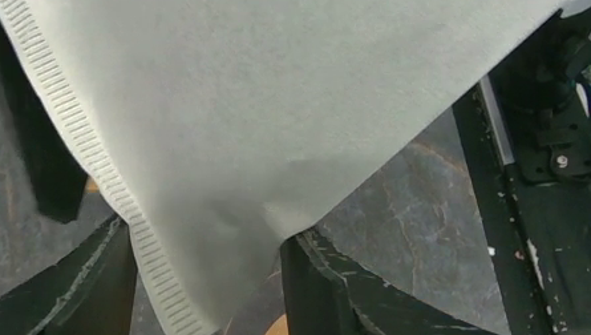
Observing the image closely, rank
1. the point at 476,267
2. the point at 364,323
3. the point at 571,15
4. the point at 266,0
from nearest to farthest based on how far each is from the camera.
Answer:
the point at 364,323, the point at 266,0, the point at 571,15, the point at 476,267

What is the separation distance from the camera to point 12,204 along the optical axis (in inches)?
27.44

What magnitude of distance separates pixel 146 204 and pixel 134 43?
37 mm

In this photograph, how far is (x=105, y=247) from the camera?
0.362 feet

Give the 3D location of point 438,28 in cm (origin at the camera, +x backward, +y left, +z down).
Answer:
(-12.5, -3.0, -2.9)

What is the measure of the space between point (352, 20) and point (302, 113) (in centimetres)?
2.2

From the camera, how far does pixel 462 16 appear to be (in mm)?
125

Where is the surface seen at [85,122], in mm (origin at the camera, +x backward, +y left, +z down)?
(-132, 50, -11)

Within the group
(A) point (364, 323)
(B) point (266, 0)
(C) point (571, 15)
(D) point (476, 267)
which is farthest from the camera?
(D) point (476, 267)

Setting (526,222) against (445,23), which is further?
(526,222)

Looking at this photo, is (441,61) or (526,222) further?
(526,222)

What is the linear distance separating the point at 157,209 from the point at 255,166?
2.6cm

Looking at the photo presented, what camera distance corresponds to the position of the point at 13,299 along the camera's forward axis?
0.084m

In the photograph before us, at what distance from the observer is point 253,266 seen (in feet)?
0.442

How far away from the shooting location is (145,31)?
4.90 inches

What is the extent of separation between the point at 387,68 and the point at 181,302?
2.85 inches

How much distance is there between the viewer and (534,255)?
53.3cm

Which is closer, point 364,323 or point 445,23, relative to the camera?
point 364,323

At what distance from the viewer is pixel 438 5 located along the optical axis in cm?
12.4

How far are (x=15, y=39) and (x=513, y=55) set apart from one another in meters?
0.469

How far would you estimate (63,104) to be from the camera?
0.440ft

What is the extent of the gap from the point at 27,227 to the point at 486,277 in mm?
516

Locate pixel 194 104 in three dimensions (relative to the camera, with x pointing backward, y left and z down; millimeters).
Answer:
(-124, 22, -14)
